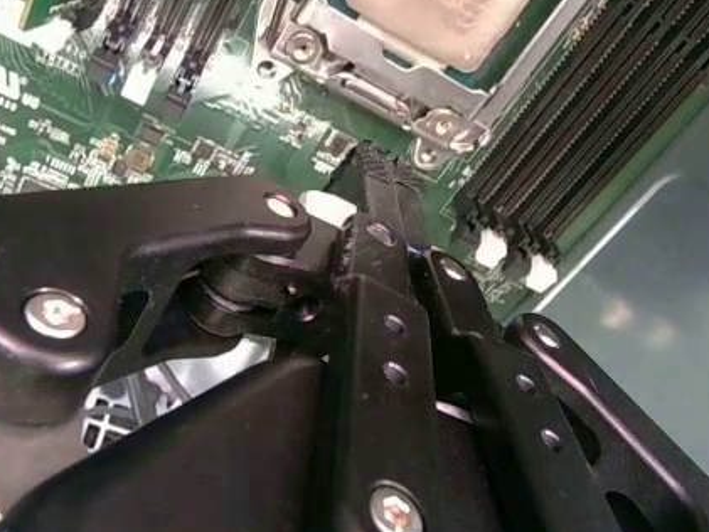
The vector from the spot at pixel (615, 322) to the cover at (563, 15) has a length of 90 millimeters.
The spot at pixel (322, 91) and the spot at pixel (19, 132) are 91 millimeters apart.
Of the two, the cover at (563, 15) and the spot at pixel (346, 266), the one nearest the camera is the spot at pixel (346, 266).
The vector from the spot at pixel (300, 216) to the spot at pixel (617, 93) has a length of 122 millimeters.
The camera is separated from the spot at pixel (251, 22) by 177 millimeters.
The depth at the spot at pixel (615, 322) is 203 millimeters.
The depth offset of the spot at pixel (322, 91) relative to the spot at pixel (300, 216) is 72 millimeters.
The depth at the spot at pixel (617, 93) is 195 millimeters.
